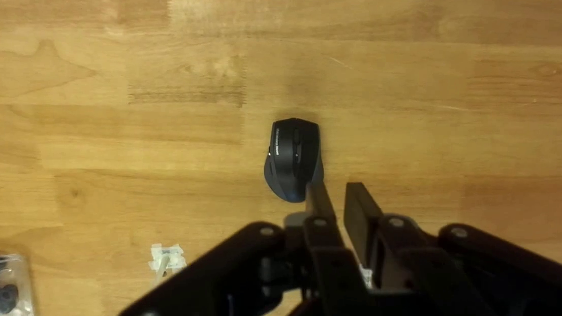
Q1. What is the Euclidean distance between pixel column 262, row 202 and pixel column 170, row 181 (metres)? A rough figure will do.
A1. 0.12

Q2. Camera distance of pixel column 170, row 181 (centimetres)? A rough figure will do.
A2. 46

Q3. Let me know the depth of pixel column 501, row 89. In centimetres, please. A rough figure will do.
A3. 45

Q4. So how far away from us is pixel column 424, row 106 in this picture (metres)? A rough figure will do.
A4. 0.45

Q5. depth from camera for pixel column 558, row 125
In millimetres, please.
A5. 462

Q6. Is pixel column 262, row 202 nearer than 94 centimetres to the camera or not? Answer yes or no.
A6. yes

